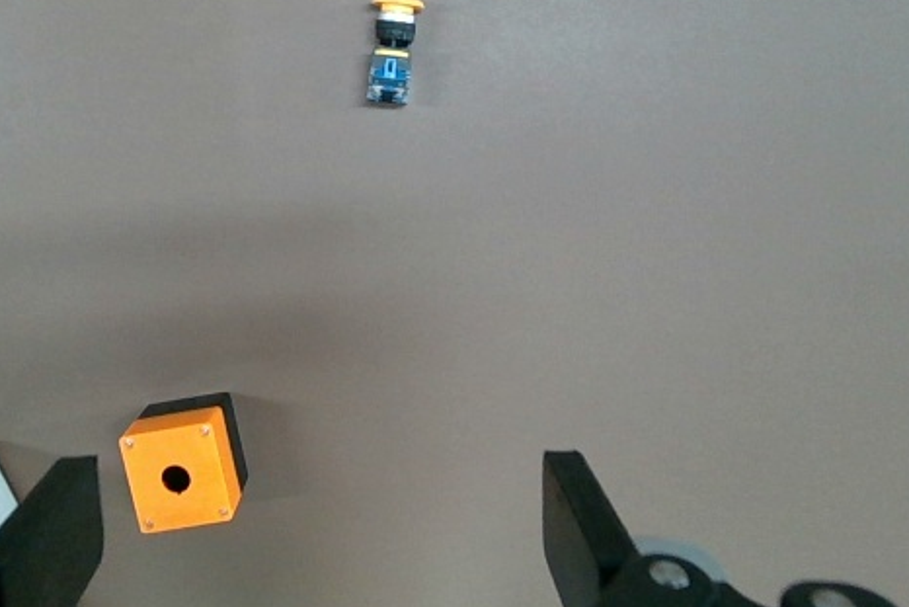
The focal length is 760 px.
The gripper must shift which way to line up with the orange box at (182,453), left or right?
Left

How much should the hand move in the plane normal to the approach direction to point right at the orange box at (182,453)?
125 mm to the left; 177 mm down

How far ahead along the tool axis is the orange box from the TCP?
373 mm

